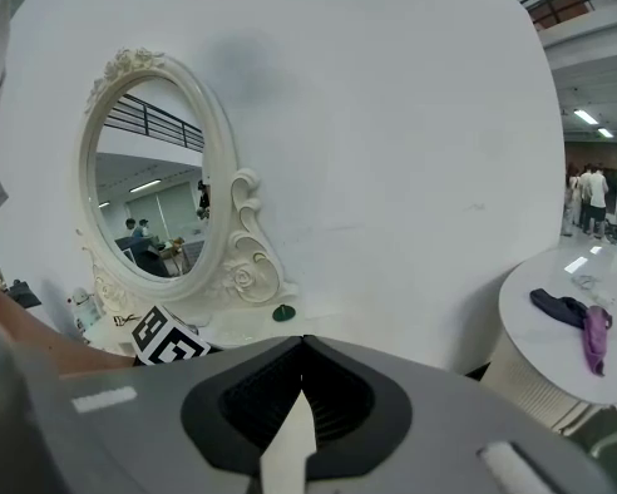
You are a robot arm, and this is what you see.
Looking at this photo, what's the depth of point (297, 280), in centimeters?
50.0 cm
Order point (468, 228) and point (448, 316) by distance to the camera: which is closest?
point (468, 228)
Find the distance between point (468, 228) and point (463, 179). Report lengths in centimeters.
15.2 cm
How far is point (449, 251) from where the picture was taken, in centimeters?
50.6 cm
